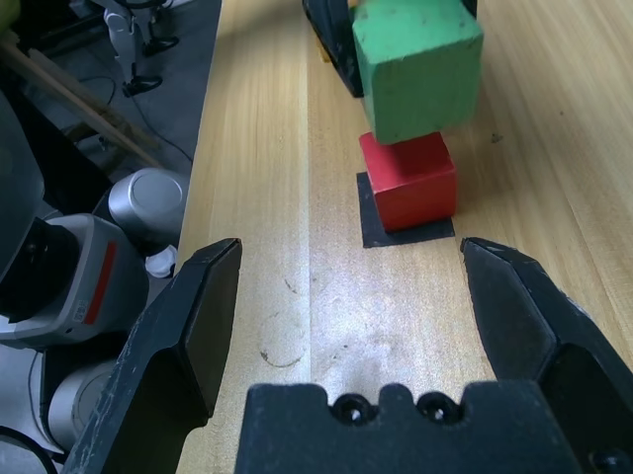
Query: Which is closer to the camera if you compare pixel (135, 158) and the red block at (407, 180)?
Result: The red block at (407, 180).
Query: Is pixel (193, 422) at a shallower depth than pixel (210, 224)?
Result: Yes.
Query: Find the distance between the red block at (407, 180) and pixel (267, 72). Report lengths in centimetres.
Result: About 19.2 centimetres.
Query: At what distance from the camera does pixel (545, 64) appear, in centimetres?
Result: About 24.7 centimetres.
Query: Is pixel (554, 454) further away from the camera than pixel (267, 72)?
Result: No.
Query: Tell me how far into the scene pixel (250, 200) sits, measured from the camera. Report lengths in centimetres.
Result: About 26.0 centimetres.
